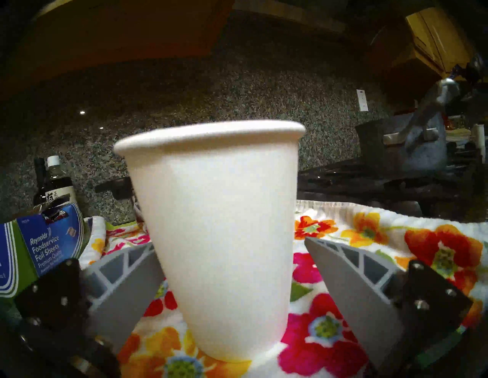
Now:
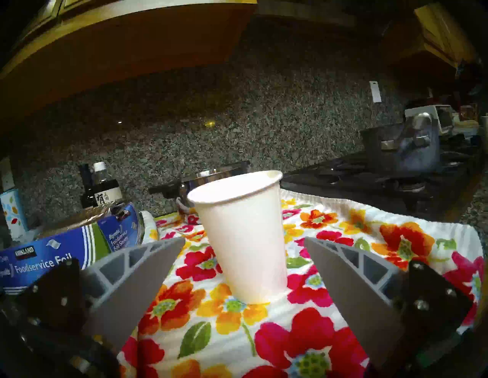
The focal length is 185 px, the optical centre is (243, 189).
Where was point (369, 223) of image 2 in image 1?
[386, 230]
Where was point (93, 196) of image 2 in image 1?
[44, 195]
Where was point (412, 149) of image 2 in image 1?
[420, 143]
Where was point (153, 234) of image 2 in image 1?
[97, 244]
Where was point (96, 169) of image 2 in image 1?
[49, 164]
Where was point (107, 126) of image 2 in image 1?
[70, 117]
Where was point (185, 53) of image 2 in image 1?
[162, 41]
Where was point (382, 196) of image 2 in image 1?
[391, 198]
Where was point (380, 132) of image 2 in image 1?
[381, 124]
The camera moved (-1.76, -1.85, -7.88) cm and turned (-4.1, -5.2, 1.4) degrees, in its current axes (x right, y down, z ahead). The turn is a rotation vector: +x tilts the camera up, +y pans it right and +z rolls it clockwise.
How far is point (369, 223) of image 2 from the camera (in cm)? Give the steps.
In image 1: (386, 230)
Lens distortion: too large to triangulate
Estimated depth ~ 21.7 cm
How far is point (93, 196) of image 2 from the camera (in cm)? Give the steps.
In image 1: (44, 195)
Lens distortion: too large to triangulate
Estimated depth ~ 45.8 cm
